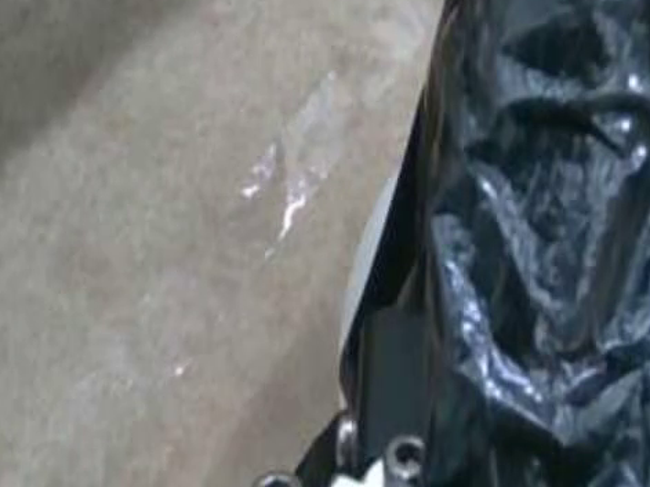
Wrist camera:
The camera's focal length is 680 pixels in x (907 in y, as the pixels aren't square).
Measured from the camera, the farther of the spot at pixel x=36, y=422 and the spot at pixel x=620, y=443 is the spot at pixel x=36, y=422.
The estimated distance from the crinkled black liner at x=562, y=258 to the spot at pixel x=36, y=422 is seventeen inches.
The crinkled black liner at x=562, y=258 sits three inches from the camera.
The spot at pixel x=90, y=140 sits twenty-one inches from the camera.
The real-world distance between the spot at pixel x=554, y=453 and the spot at pixel x=18, y=264 is approximately eighteen inches.
Out of the spot at pixel x=554, y=453 and the spot at pixel x=224, y=389, the one further from the camera is the spot at pixel x=224, y=389.
